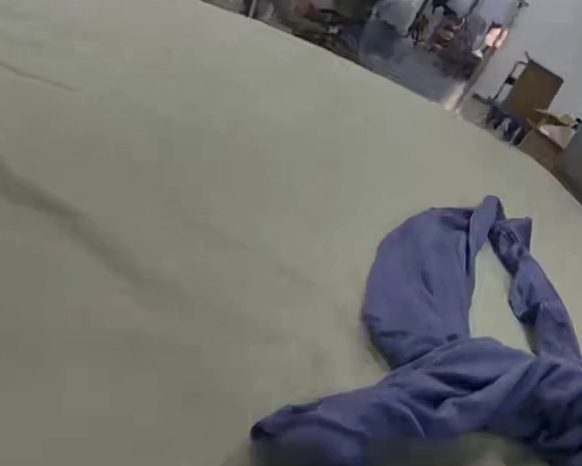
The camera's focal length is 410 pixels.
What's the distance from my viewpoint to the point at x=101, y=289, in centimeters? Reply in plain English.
From the lens, the point at x=101, y=289 is about 24.7 cm away.

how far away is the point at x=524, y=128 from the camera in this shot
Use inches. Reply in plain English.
The depth of the point at x=524, y=128 is 186.6 in.

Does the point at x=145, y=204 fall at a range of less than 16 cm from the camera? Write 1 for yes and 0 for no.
0

